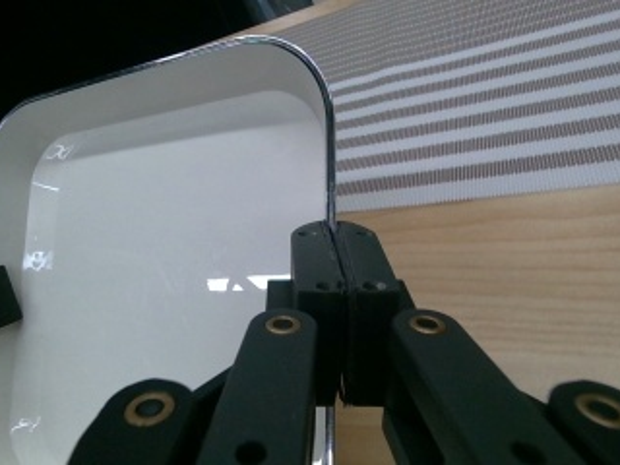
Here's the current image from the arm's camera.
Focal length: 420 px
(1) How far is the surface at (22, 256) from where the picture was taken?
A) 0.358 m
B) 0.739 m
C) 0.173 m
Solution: C
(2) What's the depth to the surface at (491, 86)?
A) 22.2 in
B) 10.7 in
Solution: B
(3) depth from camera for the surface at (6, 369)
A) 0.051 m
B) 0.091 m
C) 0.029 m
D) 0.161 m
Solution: D
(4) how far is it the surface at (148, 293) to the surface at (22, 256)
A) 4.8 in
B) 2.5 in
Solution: B
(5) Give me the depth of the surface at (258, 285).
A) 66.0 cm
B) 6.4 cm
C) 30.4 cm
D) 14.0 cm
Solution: D
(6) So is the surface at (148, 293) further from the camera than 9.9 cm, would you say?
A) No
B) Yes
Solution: B
